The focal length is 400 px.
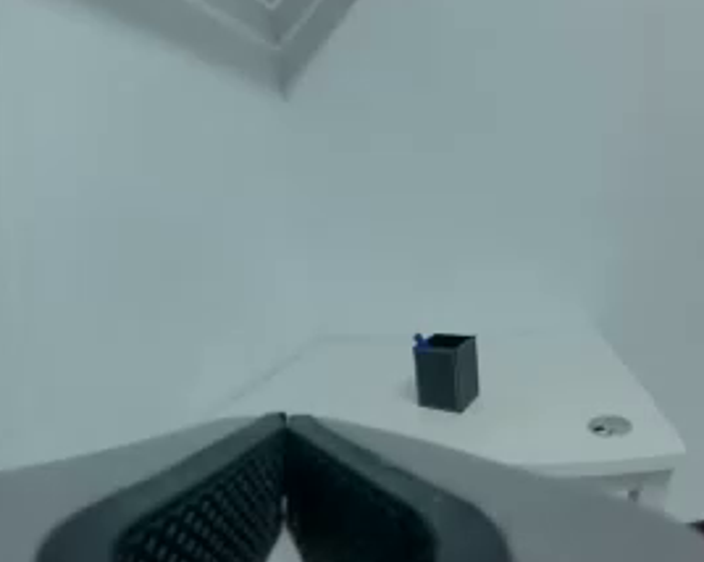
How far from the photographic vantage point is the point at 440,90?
1.040 m

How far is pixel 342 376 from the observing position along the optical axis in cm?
98.0

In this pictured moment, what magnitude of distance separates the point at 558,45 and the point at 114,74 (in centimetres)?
108.6

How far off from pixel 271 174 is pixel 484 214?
2.007 ft

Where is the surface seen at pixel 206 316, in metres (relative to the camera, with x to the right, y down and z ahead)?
(-0.313, 0.083, 0.826)

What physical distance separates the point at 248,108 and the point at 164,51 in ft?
1.082

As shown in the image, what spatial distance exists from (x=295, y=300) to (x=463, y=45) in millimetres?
889

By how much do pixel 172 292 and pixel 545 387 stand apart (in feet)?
2.500

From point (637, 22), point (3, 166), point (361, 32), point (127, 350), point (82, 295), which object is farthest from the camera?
point (361, 32)

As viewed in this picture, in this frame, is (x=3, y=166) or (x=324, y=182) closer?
(x=3, y=166)

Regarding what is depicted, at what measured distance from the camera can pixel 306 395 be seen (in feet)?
2.921

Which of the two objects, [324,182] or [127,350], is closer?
[127,350]

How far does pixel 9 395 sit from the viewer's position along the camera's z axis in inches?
16.61

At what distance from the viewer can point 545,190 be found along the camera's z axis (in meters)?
0.987

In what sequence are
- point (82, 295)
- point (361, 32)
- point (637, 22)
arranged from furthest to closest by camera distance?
point (361, 32)
point (637, 22)
point (82, 295)

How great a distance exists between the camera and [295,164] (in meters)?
1.235

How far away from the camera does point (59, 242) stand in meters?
0.508

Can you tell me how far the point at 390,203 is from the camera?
1.144m

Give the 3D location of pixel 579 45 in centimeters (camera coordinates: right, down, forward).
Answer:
(62.5, -59.1, 88.6)

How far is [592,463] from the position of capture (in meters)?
0.516

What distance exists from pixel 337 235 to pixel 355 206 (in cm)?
10.7

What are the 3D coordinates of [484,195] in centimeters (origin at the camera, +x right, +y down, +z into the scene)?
(36.1, -22.2, 104.4)
